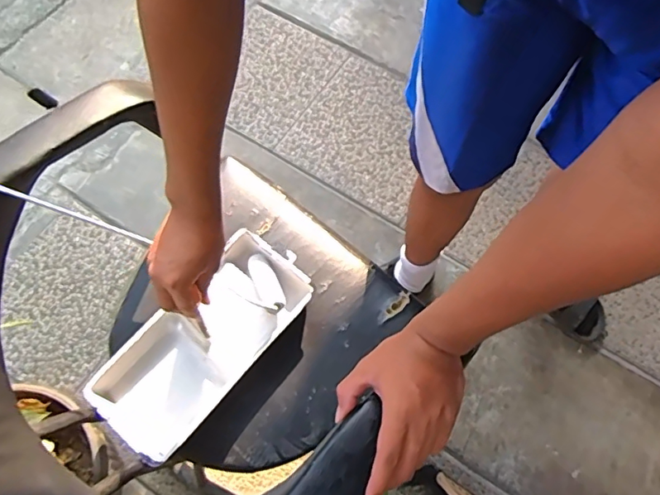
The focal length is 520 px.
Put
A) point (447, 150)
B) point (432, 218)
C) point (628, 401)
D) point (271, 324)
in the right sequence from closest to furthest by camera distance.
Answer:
point (447, 150) < point (271, 324) < point (432, 218) < point (628, 401)

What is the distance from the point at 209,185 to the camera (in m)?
0.54

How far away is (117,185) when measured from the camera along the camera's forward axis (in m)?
1.37

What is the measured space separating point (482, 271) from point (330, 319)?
40.9 cm

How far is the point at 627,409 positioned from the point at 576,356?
6.31 inches

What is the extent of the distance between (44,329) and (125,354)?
64.3 cm

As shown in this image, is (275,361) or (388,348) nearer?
(388,348)

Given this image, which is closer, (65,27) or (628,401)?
(628,401)

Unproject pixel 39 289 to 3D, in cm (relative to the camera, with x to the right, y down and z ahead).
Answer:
(-71.9, 10.3, 128.1)

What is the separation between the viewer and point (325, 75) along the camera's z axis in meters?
1.52

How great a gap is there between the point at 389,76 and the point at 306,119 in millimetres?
287

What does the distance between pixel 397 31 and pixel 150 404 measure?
1.32 m

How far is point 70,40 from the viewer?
176.1 cm

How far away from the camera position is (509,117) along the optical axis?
0.65 meters

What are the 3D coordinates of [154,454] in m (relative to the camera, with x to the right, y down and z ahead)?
(-0.234, 0.276, 0.692)

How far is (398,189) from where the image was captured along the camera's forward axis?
137.4 cm

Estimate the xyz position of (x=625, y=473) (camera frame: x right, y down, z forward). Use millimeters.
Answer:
(640, 488, 1123)

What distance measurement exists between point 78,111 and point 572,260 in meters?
0.58

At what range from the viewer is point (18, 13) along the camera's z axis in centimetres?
180.0

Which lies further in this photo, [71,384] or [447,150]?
[71,384]

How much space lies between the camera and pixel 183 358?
77.4 cm

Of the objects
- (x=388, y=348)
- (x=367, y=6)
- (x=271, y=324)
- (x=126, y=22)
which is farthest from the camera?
(x=126, y=22)

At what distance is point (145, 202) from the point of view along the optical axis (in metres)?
1.33
